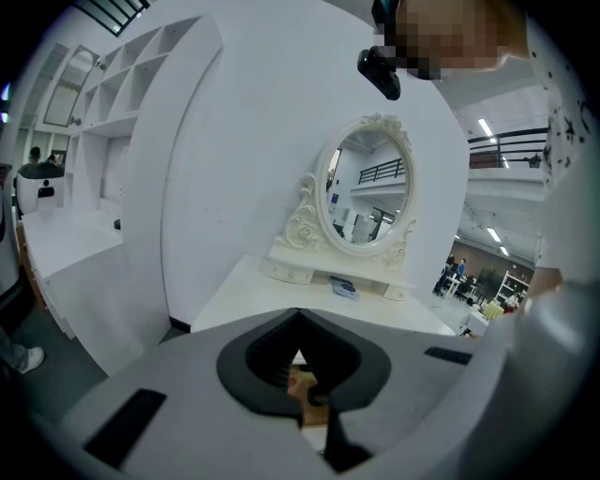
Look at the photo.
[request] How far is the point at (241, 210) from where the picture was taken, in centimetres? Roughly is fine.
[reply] The camera is 60 centimetres from the point at (241, 210).
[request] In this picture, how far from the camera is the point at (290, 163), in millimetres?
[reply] Approximately 569 millimetres.
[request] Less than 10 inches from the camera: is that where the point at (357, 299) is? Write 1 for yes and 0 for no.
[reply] 0
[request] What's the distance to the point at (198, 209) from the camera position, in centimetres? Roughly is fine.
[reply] The point at (198, 209) sits about 59 centimetres away.
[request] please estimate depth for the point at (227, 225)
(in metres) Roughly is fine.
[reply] Around 0.62 metres.
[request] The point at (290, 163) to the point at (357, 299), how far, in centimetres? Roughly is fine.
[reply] 64 centimetres
